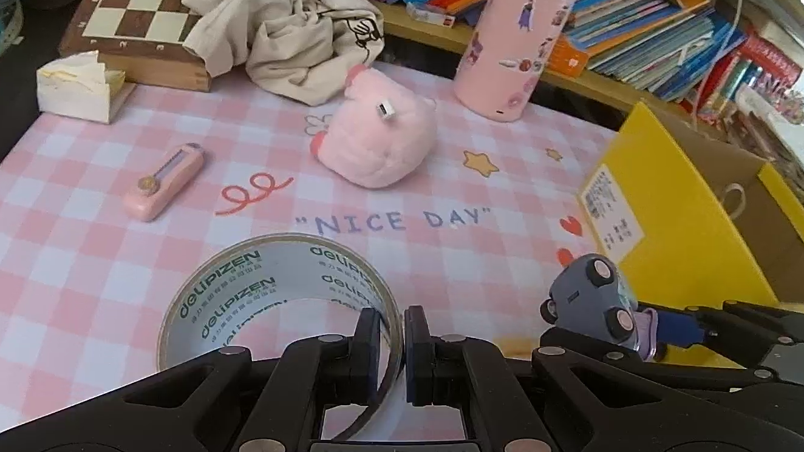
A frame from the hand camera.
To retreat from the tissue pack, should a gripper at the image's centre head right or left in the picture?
Right.
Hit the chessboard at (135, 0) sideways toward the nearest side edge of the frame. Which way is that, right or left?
Left.
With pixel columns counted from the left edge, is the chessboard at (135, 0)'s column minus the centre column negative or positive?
Negative.
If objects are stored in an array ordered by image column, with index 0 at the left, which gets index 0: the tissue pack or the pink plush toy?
The tissue pack.
